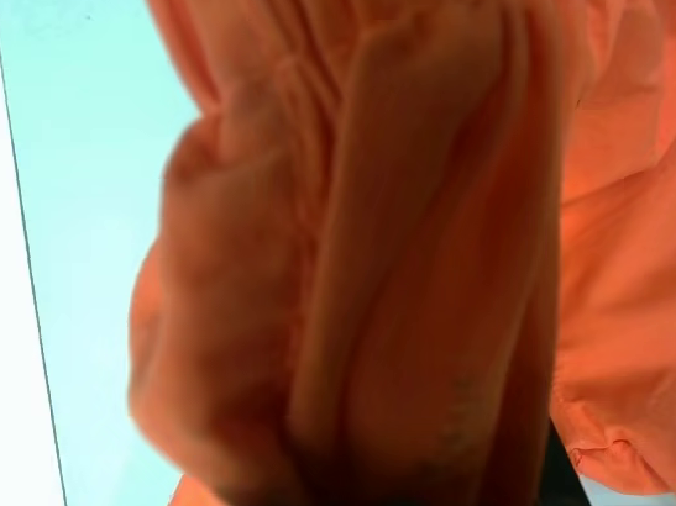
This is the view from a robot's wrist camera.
For the bunched fabric located at (402, 289) versus the surface at (99, 238), the deeper object is the surface at (99, 238).
For the surface at (653, 59) versus the surface at (192, 205), the deeper object is the surface at (653, 59).
For the surface at (561, 323) versus the surface at (482, 433), the deeper object is the surface at (561, 323).
